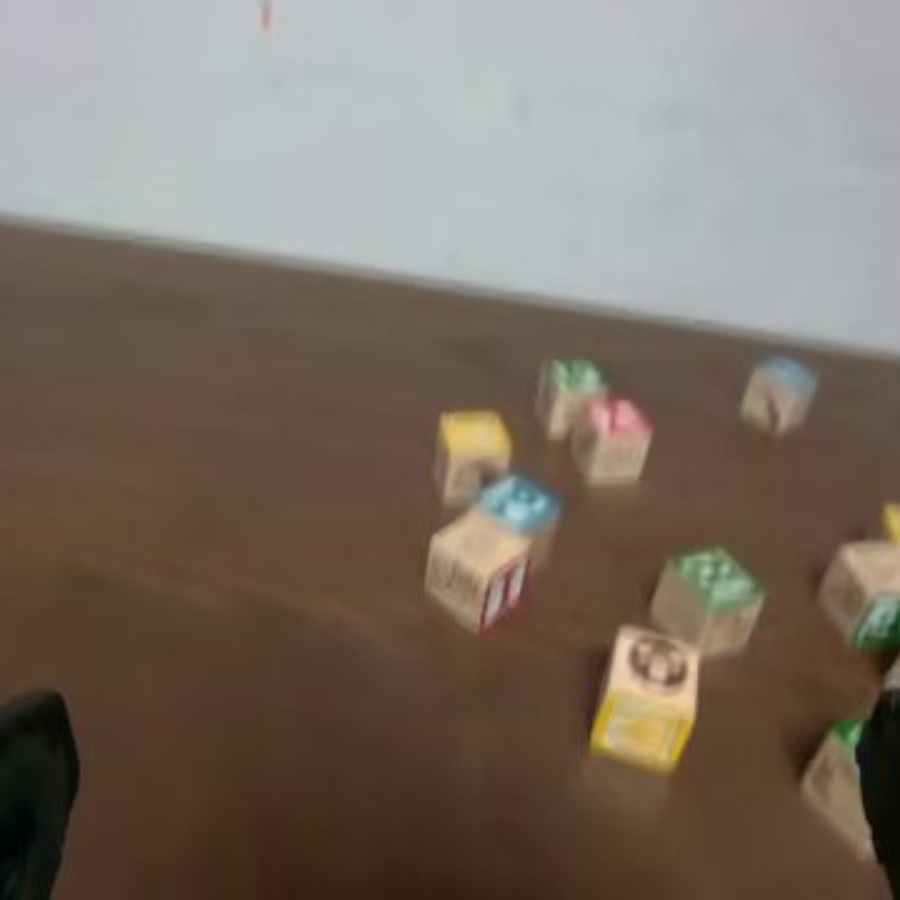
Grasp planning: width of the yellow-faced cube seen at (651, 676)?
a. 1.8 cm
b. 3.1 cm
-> b. 3.1 cm
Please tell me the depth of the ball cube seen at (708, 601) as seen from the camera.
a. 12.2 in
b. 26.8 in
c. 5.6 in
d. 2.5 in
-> a. 12.2 in
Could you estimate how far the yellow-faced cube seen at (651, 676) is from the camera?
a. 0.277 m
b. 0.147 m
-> a. 0.277 m
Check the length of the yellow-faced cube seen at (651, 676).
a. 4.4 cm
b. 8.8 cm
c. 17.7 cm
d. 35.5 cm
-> a. 4.4 cm
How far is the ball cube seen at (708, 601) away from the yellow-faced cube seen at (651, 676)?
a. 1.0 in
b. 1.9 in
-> b. 1.9 in
